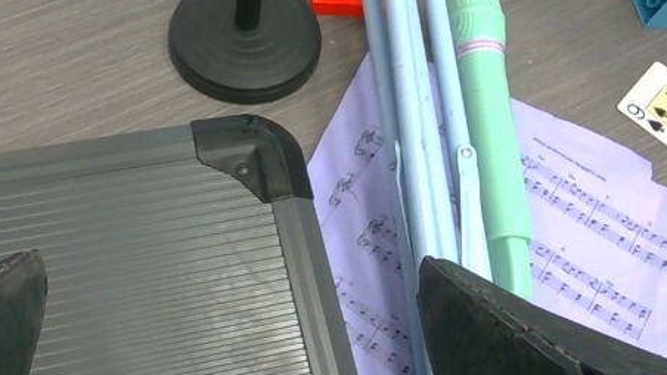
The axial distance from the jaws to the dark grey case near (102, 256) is 0.067 m.
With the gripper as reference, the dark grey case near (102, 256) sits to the left.
